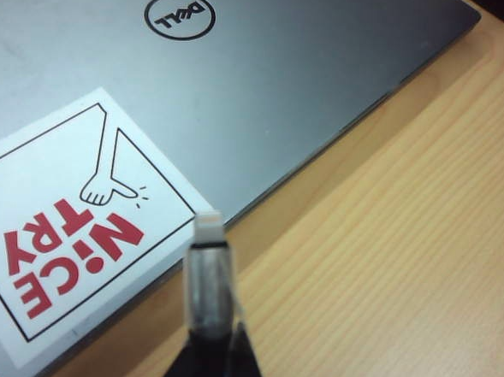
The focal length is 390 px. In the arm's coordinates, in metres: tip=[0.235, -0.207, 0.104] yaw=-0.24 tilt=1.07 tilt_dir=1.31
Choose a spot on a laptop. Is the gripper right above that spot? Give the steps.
Laptop: at (241, 73)
Where the gripper would land: (219, 336)
Offset right in the image ≈ 0.001 m
Offset up in the image ≈ 0.143 m
Image right, in the arm's axes = (cos(yaw), sin(yaw)) = (cos(-0.24), sin(-0.24)) = (0.971, -0.238)
Image up, in the arm's axes = (-sin(yaw), cos(yaw)) = (0.238, 0.971)
Move = offset right × image right + offset up × image up = 0.001 × (0.971, -0.238) + 0.143 × (0.238, 0.971) = (0.035, 0.139) m
New position = tip + move = (0.235, -0.207) + (0.035, 0.139) = (0.270, -0.068) m
Length of the move = √(0.035² + 0.139²) = 0.143 m
Lined up (within 0.02 m)? 0.143 ≥ 0.02, so no
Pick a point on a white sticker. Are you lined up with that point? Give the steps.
White sticker: at (85, 206)
Where the gripper would land: (219, 336)
Offset right in the image ≈ -0.062 m
Offset up in the image ≈ 0.060 m
Image right, in the arm's axes = (cos(yaw), sin(yaw)) = (cos(-0.24), sin(-0.24)) = (0.971, -0.238)
Image up, in the arm's axes = (-sin(yaw), cos(yaw)) = (0.238, 0.971)
Move = offset right × image right + offset up × image up = -0.062 × (0.971, -0.238) + 0.060 × (0.238, 0.971) = (-0.046, 0.073) m
New position = tip + move = (0.235, -0.207) + (-0.046, 0.073) = (0.189, -0.134) m
Length of the move = √((-0.046)² + 0.073²) = 0.086 m
Lined up (within 0.02 m)? 0.086 ≥ 0.02, so no
